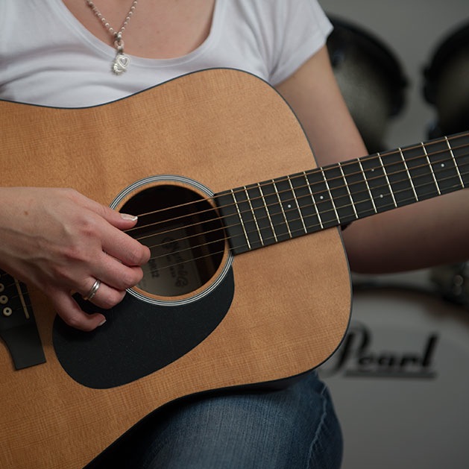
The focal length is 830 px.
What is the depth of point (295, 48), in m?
0.987
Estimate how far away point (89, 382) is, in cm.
79.4
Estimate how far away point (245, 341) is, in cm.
82.4
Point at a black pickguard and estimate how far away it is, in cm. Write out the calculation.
Pixel: (138, 336)
Edge pixels: (60, 363), (230, 305)
Size in pixels = √((230 - 60)² + (363 - 305)²) = 180 px
True size ≈ 17.5 cm
Distance = focal length · true size / size in pixels = 830 · 17.5 / 180 = 80.7 cm
